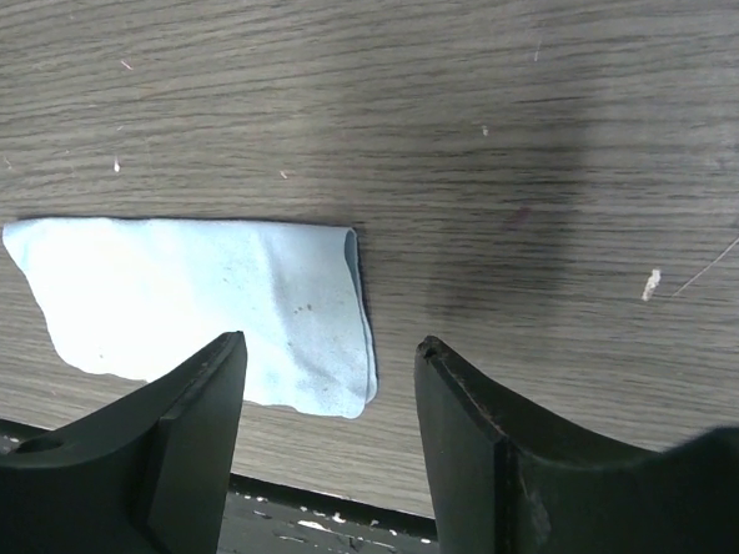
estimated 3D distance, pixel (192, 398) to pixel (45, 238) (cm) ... 13.6
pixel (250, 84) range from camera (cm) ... 14.3
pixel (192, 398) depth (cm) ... 9.6
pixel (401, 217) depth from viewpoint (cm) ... 14.6
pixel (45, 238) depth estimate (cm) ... 19.2
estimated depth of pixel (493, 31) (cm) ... 12.0
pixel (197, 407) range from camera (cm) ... 9.7
